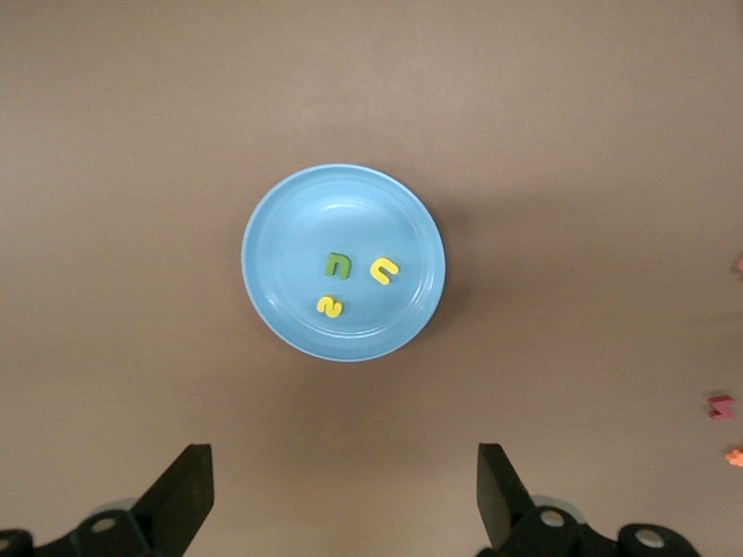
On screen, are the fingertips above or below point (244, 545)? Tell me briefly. In the frame, the fingertips are above point (244, 545).
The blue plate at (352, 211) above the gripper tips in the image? Yes.
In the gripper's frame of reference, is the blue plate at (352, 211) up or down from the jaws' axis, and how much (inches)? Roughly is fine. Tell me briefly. Move 4 inches up.
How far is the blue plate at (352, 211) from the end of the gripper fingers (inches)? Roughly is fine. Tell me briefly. About 12 inches.
